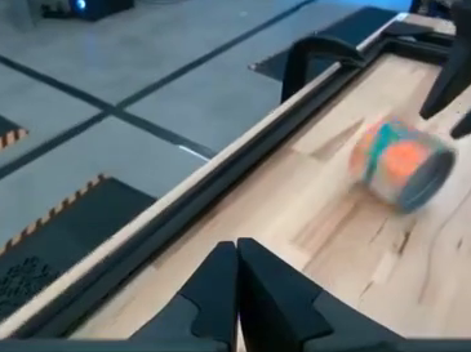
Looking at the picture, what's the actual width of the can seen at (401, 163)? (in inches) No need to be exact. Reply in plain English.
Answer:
Maybe 3 inches.
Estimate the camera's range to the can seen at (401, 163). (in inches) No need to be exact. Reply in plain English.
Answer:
It's 13 inches away.
